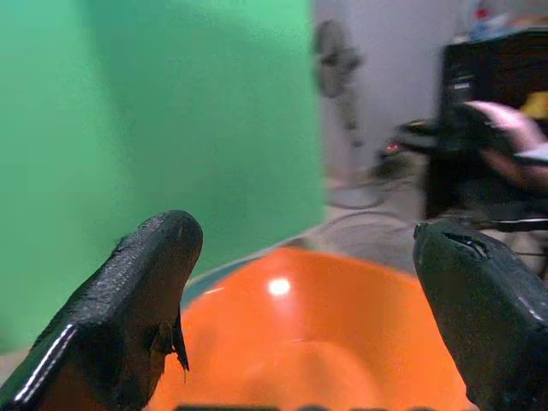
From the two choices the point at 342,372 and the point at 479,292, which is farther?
the point at 342,372

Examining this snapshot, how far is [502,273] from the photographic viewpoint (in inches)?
2.63

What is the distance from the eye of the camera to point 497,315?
0.066 m

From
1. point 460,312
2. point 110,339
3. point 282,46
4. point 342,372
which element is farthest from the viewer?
point 282,46

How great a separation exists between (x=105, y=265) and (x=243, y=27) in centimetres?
36.0

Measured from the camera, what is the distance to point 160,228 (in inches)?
3.24

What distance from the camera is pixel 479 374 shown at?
0.073 metres

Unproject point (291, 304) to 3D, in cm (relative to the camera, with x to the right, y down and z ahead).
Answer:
(1.4, 8.9, 32.2)

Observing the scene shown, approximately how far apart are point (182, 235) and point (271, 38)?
1.170ft

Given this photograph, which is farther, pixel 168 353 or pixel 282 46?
pixel 282 46

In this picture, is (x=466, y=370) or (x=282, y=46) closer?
(x=466, y=370)

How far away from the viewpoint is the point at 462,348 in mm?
79

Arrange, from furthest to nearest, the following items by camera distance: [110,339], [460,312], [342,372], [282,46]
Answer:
[282,46] → [342,372] → [460,312] → [110,339]

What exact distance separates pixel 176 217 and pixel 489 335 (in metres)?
0.074

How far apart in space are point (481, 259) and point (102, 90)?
1.128 ft

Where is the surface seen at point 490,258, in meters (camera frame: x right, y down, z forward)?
(0.044, 0.010, 0.071)

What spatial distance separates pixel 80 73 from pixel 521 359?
362 mm

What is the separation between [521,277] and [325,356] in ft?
0.810

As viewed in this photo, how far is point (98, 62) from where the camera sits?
31.4cm

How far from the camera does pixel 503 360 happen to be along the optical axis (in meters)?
0.066

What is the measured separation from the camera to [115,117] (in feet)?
1.095

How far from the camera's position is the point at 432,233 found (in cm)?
9.1

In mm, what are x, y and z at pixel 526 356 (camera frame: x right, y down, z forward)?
(43, 26, 60)
